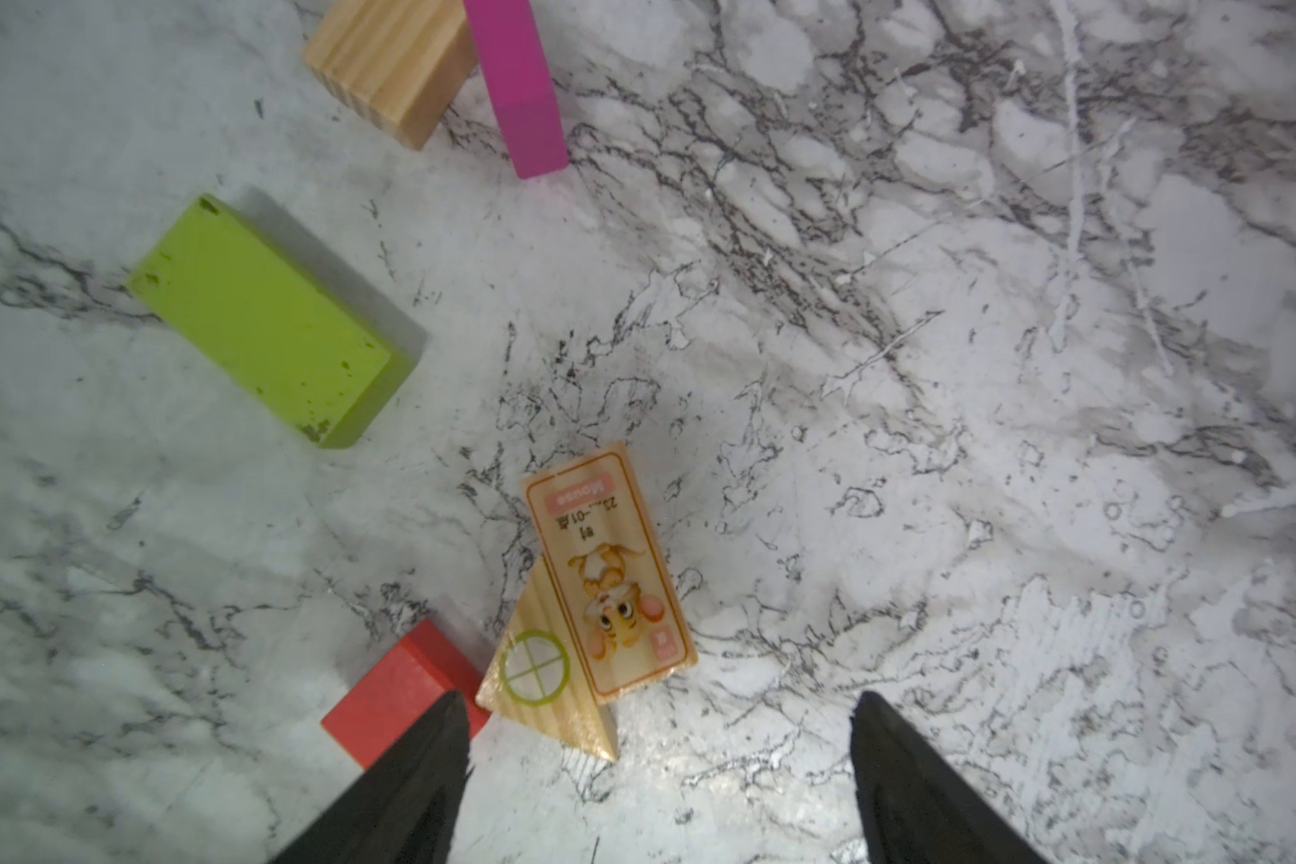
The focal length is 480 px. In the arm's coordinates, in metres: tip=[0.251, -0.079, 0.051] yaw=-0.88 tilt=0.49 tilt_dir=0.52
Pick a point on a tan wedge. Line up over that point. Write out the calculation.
Tan wedge: at (544, 681)
Where the gripper would land: (640, 650)
Error right in the picture ~ -0.026 m
Error up in the picture ~ -0.007 m
Picture right, in the arm's axes = (cos(yaw), sin(yaw)) = (cos(-0.88), sin(-0.88)) = (0.637, -0.771)
Picture up, in the arm's axes = (-sin(yaw), cos(yaw)) = (0.771, 0.637)
Move = error right * picture right + error up * picture up = -0.026 * (0.637, -0.771) + (-0.007) * (0.771, 0.637) = (-0.022, 0.016) m
Target = tip + move = (0.251, -0.079) + (-0.022, 0.016) = (0.229, -0.063) m
Distance to move = sqrt((-0.022)**2 + 0.016**2) = 0.027 m
Lined up before the move (within 0.02 m)? 0.027 >= 0.02, so no
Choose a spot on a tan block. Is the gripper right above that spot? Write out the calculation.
Tan block: at (387, 67)
Where the gripper would land: (640, 650)
Error right in the picture ~ -0.066 m
Error up in the picture ~ 0.143 m
Picture right, in the arm's axes = (cos(yaw), sin(yaw)) = (cos(-0.88), sin(-0.88)) = (0.637, -0.771)
Picture up, in the arm's axes = (-sin(yaw), cos(yaw)) = (0.771, 0.637)
Move = error right * picture right + error up * picture up = -0.066 * (0.637, -0.771) + 0.143 * (0.771, 0.637) = (0.068, 0.142) m
Target = tip + move = (0.251, -0.079) + (0.068, 0.142) = (0.319, 0.063) m
Distance to move = sqrt(0.068**2 + 0.142**2) = 0.157 m
Lined up (within 0.02 m)? 0.157 >= 0.02, so no
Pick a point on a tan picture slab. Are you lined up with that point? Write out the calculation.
Tan picture slab: at (609, 577)
Where the gripper would land: (640, 650)
Error right in the picture ~ -0.008 m
Error up in the picture ~ 0.018 m
Picture right, in the arm's axes = (cos(yaw), sin(yaw)) = (cos(-0.88), sin(-0.88)) = (0.637, -0.771)
Picture up, in the arm's axes = (-sin(yaw), cos(yaw)) = (0.771, 0.637)
Move = error right * picture right + error up * picture up = -0.008 * (0.637, -0.771) + 0.018 * (0.771, 0.637) = (0.009, 0.018) m
Target = tip + move = (0.251, -0.079) + (0.009, 0.018) = (0.260, -0.061) m
Distance to move = sqrt(0.009**2 + 0.018**2) = 0.02012 m
Lined up (within 0.02 m)? 0.02012 >= 0.02, so no
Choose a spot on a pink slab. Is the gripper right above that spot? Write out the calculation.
Pink slab: at (519, 81)
Where the gripper would land: (640, 650)
Error right in the picture ~ -0.029 m
Error up in the picture ~ 0.129 m
Picture right, in the arm's axes = (cos(yaw), sin(yaw)) = (cos(-0.88), sin(-0.88)) = (0.637, -0.771)
Picture up, in the arm's axes = (-sin(yaw), cos(yaw)) = (0.771, 0.637)
Move = error right * picture right + error up * picture up = -0.029 * (0.637, -0.771) + 0.129 * (0.771, 0.637) = (0.081, 0.105) m
Target = tip + move = (0.251, -0.079) + (0.081, 0.105) = (0.332, 0.026) m
Distance to move = sqrt(0.081**2 + 0.105**2) = 0.133 m
Lined up (within 0.02 m)? 0.133 >= 0.02, so no
